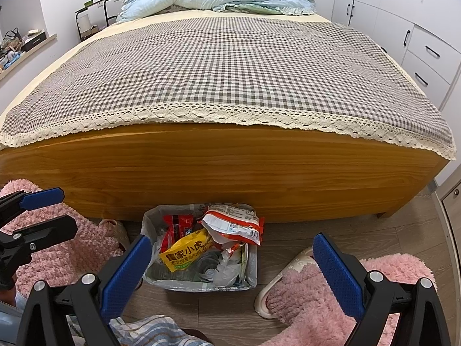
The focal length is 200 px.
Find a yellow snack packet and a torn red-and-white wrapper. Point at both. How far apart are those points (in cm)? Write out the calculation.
Yellow snack packet: pixel (185, 252), depth ≈ 42.8 cm
Torn red-and-white wrapper: pixel (234, 223), depth ≈ 42.7 cm
Difference across the image ≈ 13.3 cm
Depth difference = 42.8 − 42.7 = 0.1 cm
Total distance = √(difference across the image² + depth difference²) = √(13.3² + 0.1²) = 13.3 cm
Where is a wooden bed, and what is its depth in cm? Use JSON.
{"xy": [221, 170], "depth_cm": 37.5}
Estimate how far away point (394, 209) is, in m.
0.576
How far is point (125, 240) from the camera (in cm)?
57.4
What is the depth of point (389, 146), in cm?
31.4
